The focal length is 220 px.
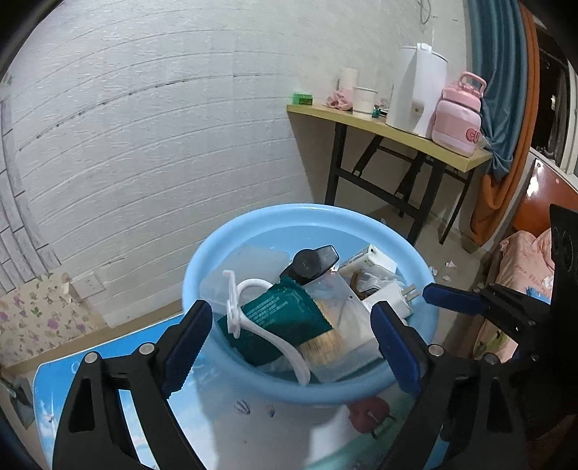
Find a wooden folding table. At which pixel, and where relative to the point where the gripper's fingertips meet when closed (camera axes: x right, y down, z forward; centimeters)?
[397, 134], offset (23.5, -26.9, 27.0)

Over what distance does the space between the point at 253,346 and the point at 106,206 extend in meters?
0.607

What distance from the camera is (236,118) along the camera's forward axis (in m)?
0.579

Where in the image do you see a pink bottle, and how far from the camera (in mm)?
(459, 116), 274 mm

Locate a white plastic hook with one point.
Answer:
(302, 365)

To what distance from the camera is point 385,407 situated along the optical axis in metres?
0.172

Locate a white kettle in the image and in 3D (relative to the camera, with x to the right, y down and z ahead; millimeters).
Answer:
[419,90], at (248, -290, 297)

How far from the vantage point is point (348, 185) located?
1.109m

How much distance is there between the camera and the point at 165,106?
1.418 feet

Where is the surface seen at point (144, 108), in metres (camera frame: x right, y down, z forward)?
(-0.374, -0.341, 0.399)

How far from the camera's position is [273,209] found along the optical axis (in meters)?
0.296

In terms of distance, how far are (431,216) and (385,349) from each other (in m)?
1.682

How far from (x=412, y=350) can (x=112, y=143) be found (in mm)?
669

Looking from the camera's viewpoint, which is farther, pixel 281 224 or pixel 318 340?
pixel 281 224

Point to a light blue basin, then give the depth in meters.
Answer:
[307, 212], 0.309 meters

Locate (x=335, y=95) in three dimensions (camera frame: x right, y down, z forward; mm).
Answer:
(143, -465, 582)

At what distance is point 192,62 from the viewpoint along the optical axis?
1.300 ft

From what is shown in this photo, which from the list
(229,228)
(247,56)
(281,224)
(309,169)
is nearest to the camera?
(229,228)

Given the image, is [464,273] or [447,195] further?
[447,195]

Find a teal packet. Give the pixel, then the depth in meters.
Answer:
(285,315), 0.154 meters

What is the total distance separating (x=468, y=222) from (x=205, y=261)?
164.8cm

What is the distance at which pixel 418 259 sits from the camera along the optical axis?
225mm

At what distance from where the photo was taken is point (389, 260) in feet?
0.810
